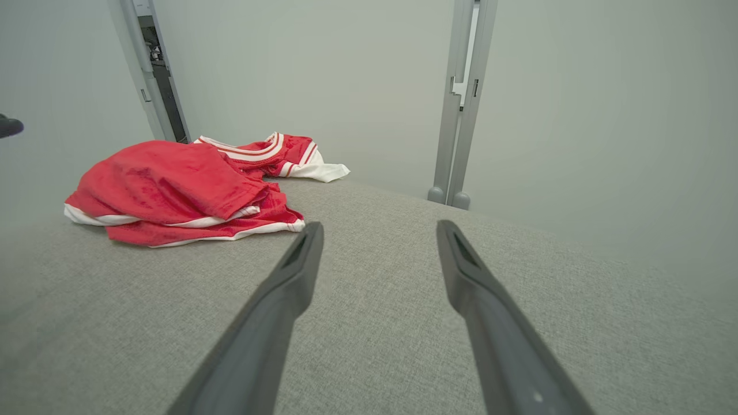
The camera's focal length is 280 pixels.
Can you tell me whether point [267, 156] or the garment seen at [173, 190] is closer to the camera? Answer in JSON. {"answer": "garment seen at [173, 190]"}
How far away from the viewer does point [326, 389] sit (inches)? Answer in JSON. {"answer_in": 7.1}
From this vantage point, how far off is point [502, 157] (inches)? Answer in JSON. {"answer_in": 24.9}
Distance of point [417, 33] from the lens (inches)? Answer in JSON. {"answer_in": 23.8}
